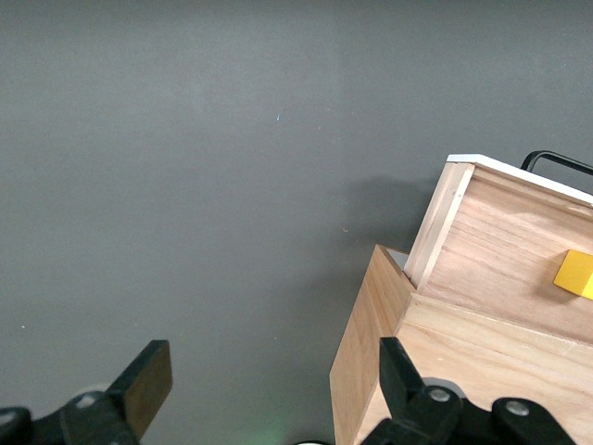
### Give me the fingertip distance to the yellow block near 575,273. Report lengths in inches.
Estimated at 17.1 inches.

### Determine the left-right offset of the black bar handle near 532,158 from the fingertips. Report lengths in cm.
It's 27.9 centimeters right.

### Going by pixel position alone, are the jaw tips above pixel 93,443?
Yes.

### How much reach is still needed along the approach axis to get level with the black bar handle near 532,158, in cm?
25.9 centimeters from the fingertips.

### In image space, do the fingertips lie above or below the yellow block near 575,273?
The fingertips appear below the yellow block near 575,273 in the picture.

